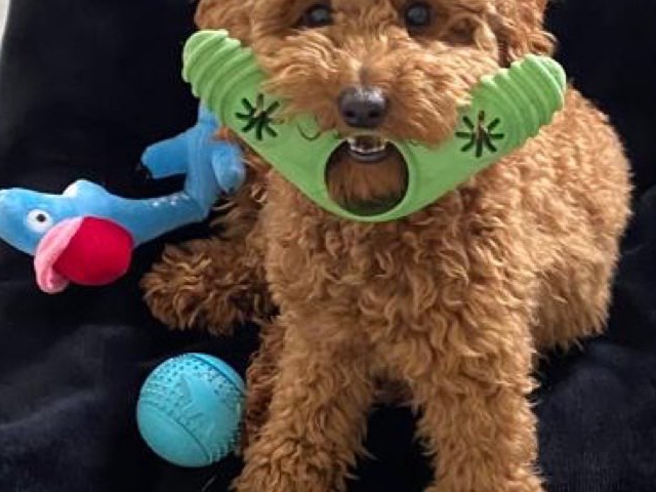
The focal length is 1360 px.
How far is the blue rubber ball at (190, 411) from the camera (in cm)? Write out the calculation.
Endpoints: (190, 353), (190, 468)
Actual size: about 10.8 cm
Size in the image = 468 - 353 = 115 px
Depth = focal length * actual size / size in the image = 1360 * 10.8 / 115 = 127.7 cm
